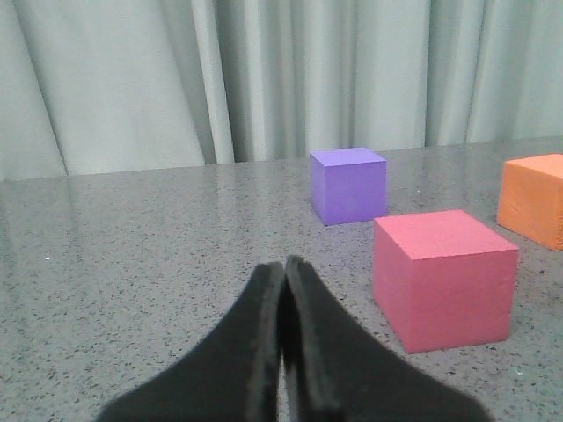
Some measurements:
Ranking the surface at <326, 228> and the surface at <543, 232> by depth, the farther comes out as the surface at <326, 228>.
Between the surface at <413, 335> and the surface at <304, 326>, the one that lies farther from the camera is the surface at <413, 335>.
The surface at <413, 335> lies at a distance from the surface at <304, 326> of about 17.9 cm.
The camera is separated from the surface at <329, 33> by 61.9 cm.
The surface at <240, 102> is at a depth of 65.4 cm.
